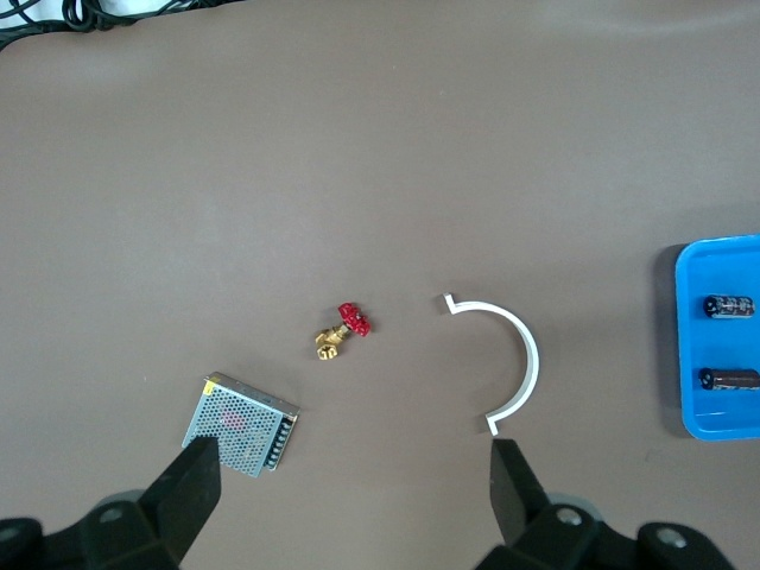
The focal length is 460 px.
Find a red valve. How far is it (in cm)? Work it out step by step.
Location: (354, 321)
Opposite edges: (342, 304), (366, 335)
Size in the image = √((366 - 342)² + (335 - 304)²) = 39 px
Physical size ≈ 5.1 cm
Distance = focal length × physical size / size in the image = 460 × 5.1 / 39 = 60.2 cm
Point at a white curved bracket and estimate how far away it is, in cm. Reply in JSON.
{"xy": [468, 305], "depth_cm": 59.7}
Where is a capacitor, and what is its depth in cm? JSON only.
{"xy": [719, 305], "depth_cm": 58.5}
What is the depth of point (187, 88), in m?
0.607
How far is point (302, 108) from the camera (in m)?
0.606
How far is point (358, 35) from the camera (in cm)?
59.8
